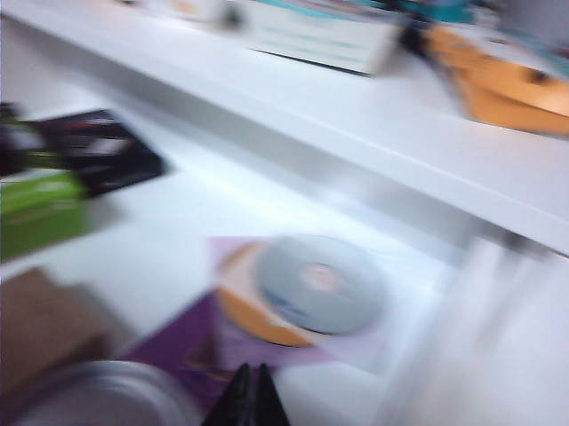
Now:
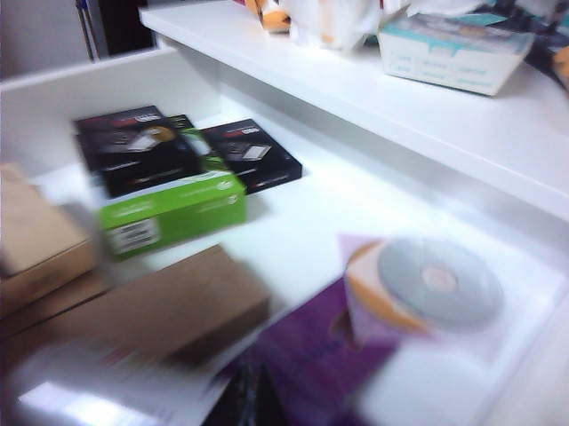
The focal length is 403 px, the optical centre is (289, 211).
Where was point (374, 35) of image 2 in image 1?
[239, 4]
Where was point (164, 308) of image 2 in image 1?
out of view
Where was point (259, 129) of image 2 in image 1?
[113, 119]
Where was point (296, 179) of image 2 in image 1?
[158, 177]
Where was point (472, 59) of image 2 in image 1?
[340, 29]
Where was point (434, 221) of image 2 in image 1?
[316, 216]
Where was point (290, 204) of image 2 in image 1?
[150, 206]
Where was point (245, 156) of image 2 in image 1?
[93, 151]
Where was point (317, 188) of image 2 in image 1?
[186, 187]
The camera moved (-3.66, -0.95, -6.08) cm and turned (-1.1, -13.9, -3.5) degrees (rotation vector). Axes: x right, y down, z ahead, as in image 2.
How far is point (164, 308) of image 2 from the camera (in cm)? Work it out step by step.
In image 1: out of view, so can't triangulate
Estimated depth ≈ 32.0 cm
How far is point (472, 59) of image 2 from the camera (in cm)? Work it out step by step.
In image 1: (340, 29)
Lens distortion: small
Corrected for the turn = (340, 29) rotated by (1.1, 13.9, 3.5) degrees = (458, 14)
Disparity in y = 14 - 59 = -45 px
Pixels from centre = 14 - 211 = -197 px
Depth = (focal length · move down - pixels from centre · move ahead) / disparity = (403 · (-0.95) - (-197) · (-6.08)) / (-45) = (-382.85 - 1197.76) / (-45) = -1580.61 / (-45) = 35.1 cm
